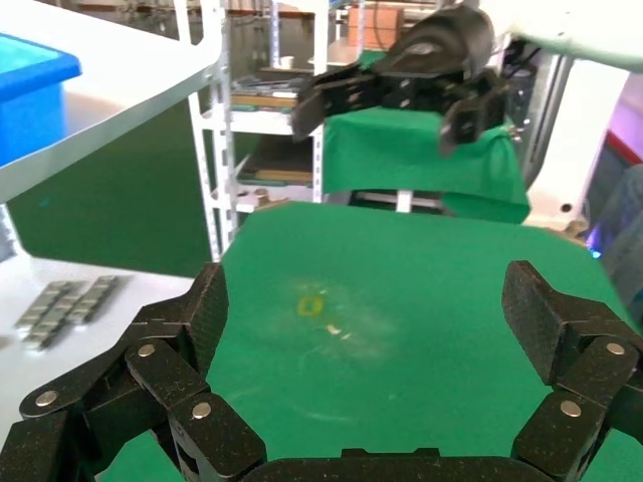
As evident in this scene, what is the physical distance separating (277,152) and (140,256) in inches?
31.17

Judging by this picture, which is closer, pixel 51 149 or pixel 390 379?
pixel 51 149

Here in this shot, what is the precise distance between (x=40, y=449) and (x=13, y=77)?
0.975ft

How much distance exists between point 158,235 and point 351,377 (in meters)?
1.880

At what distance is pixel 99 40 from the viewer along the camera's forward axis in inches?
22.57

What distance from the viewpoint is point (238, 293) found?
601 mm

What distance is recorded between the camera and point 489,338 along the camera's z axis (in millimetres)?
545

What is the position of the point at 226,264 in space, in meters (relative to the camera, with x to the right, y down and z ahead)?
(-0.141, 0.036, 0.656)

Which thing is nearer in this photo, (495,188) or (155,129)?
(495,188)

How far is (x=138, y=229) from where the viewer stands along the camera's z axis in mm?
2204

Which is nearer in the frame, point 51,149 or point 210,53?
point 51,149

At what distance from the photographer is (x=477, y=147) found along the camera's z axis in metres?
1.331

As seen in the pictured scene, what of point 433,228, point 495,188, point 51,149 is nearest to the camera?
point 51,149

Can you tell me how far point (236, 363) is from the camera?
0.498 meters

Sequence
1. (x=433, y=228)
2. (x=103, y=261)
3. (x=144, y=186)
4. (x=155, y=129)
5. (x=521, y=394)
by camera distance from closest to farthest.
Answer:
(x=521, y=394) < (x=433, y=228) < (x=103, y=261) < (x=144, y=186) < (x=155, y=129)

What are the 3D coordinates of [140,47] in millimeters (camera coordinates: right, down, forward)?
(-236, -253, 577)

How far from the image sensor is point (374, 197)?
7.509 ft

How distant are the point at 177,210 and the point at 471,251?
76.47 inches

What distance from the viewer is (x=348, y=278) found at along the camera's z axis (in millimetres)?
639

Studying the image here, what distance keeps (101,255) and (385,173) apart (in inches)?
53.92

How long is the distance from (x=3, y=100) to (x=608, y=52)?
61.1cm

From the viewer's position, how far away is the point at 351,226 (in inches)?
29.86

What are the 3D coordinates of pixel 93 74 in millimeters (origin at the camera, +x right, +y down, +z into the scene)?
(-269, -197, 525)
